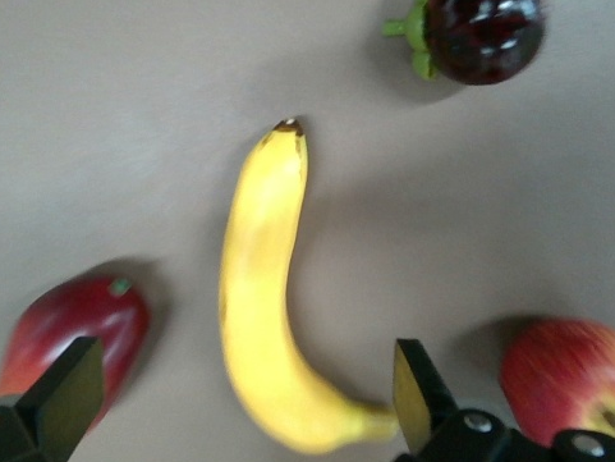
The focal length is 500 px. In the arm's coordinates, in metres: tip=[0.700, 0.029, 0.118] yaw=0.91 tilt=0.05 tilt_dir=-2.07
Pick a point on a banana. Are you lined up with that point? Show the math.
Banana: at (288, 398)
Spot straight below the gripper: (268, 281)
Gap right in the picture ~ 0.009 m
Gap up in the picture ~ -0.065 m
Picture right, in the arm's axes = (cos(yaw), sin(yaw)) = (cos(0.91), sin(0.91)) = (0.614, 0.790)
Picture up, in the arm's axes = (-sin(yaw), cos(yaw)) = (-0.790, 0.614)
Move = gap right * picture right + gap up * picture up = 0.009 * (0.614, 0.790) + (-0.065) * (-0.790, 0.614) = (0.057, -0.033) m
New position = tip + move = (0.700, 0.029) + (0.057, -0.033) = (0.757, -0.004) m
Length of the move = sqrt(0.057**2 + (-0.033)**2) = 0.066 m
Lined up (within 0.02 m)? 0.066 >= 0.02, so no
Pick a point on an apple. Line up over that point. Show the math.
Apple: at (572, 375)
Spot straight below the gripper: (268, 281)
Gap right in the picture ~ 0.143 m
Gap up in the picture ~ -0.039 m
Picture right, in the arm's axes = (cos(yaw), sin(yaw)) = (cos(0.91), sin(0.91)) = (0.614, 0.790)
Picture up, in the arm's axes = (-sin(yaw), cos(yaw)) = (-0.790, 0.614)
Move = gap right * picture right + gap up * picture up = 0.143 * (0.614, 0.790) + (-0.039) * (-0.790, 0.614) = (0.119, 0.089) m
New position = tip + move = (0.700, 0.029) + (0.119, 0.089) = (0.819, 0.118) m
Length of the move = sqrt(0.119**2 + 0.089**2) = 0.149 m
Lined up to begin with (within 0.02 m)? 0.149 >= 0.02, so no
